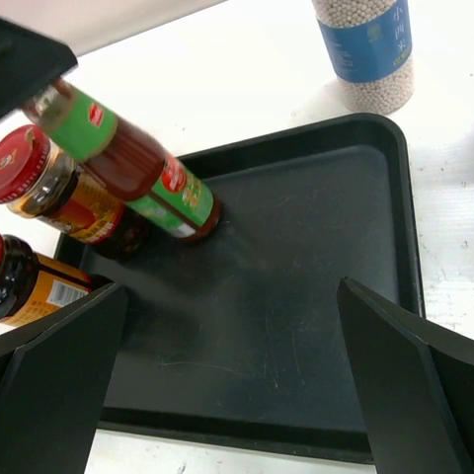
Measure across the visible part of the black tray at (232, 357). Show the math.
Physical size ≈ 24.3 cm
Edges: (225, 146), (259, 449)
Size in pixels = √((259 − 225)² + (449 − 146)²) = 305 px
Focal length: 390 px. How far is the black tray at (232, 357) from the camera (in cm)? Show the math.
Distance = focal length × physical size / size in pixels = 390 × 24.3 / 305 = 31.1 cm
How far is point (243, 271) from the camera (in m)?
0.318
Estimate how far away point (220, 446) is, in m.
0.270
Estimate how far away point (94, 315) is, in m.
0.119
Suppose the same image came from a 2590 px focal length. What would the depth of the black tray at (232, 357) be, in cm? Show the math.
Distance = focal length × physical size / size in pixels = 2590 × 24.3 / 305 = 206.4 cm
